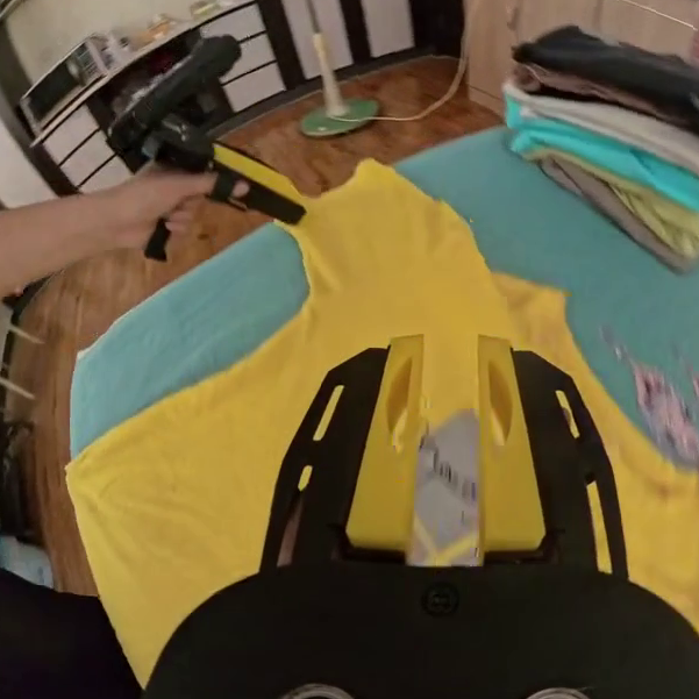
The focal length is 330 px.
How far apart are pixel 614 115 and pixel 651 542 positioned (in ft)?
1.164

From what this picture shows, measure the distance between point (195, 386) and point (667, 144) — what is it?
460 mm

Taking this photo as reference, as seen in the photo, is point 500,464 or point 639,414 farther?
point 639,414

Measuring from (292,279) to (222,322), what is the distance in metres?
0.081

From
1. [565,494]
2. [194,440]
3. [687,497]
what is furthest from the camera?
[194,440]

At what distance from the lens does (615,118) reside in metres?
0.178

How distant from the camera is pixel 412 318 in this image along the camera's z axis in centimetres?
26.0

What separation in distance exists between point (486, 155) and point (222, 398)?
1.346ft

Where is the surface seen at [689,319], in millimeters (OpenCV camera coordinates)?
(316, -30, 196)

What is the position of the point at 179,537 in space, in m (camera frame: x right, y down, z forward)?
(-0.149, 0.151, 0.235)

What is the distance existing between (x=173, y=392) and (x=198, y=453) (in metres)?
0.068

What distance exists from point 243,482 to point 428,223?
0.892ft

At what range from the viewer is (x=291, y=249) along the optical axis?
34.1 centimetres

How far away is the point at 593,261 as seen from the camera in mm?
251

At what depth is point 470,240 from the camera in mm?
274

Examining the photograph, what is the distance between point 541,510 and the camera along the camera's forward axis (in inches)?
2.19

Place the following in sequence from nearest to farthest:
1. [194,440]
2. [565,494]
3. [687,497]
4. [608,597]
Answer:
[608,597] < [565,494] < [687,497] < [194,440]

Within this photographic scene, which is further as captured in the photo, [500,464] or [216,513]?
[216,513]

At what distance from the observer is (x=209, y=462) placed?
0.259m

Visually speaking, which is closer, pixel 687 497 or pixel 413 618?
pixel 413 618

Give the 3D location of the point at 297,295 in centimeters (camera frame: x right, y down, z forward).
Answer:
(-5.0, -5.0, 31.0)

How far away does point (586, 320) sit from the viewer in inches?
8.96

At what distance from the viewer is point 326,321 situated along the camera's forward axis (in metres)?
0.288
